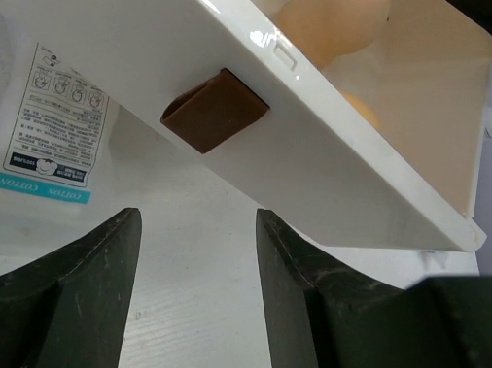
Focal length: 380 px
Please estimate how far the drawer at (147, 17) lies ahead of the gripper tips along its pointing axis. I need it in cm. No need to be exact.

2 centimeters.

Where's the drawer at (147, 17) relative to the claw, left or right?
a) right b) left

b

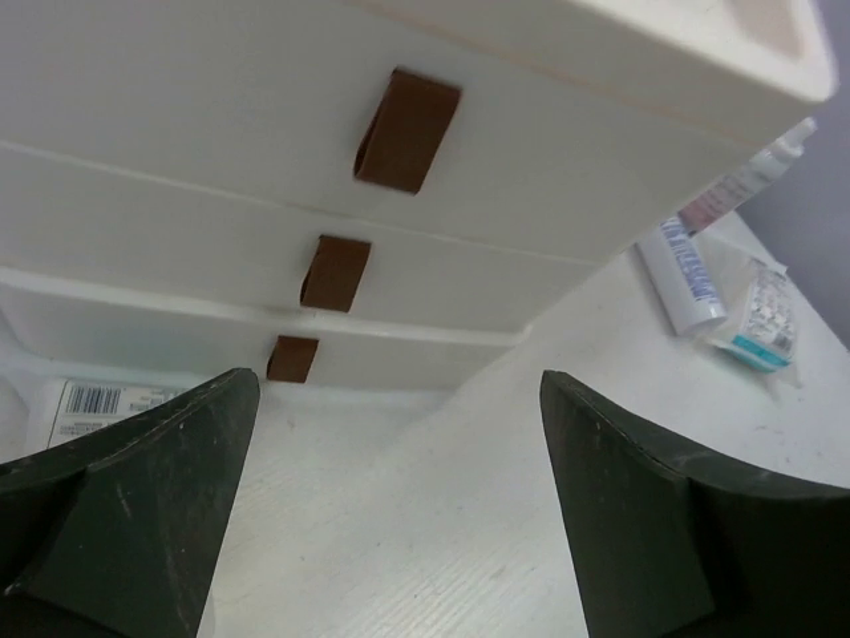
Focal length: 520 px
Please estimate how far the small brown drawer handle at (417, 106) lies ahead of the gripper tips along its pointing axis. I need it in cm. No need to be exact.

6 centimeters.

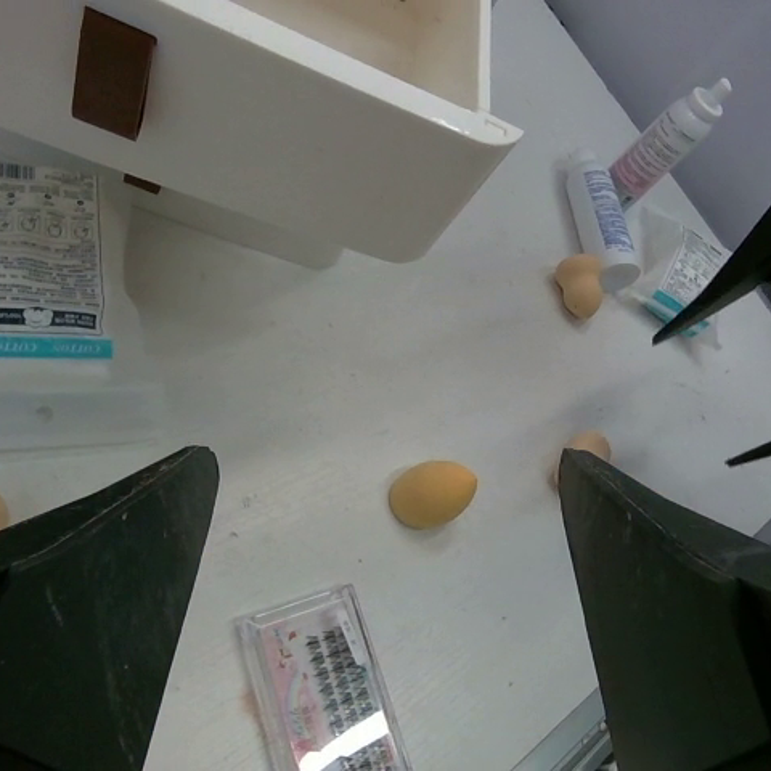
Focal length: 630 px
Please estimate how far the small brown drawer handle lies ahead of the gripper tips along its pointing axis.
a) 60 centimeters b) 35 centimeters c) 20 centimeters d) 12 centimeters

d

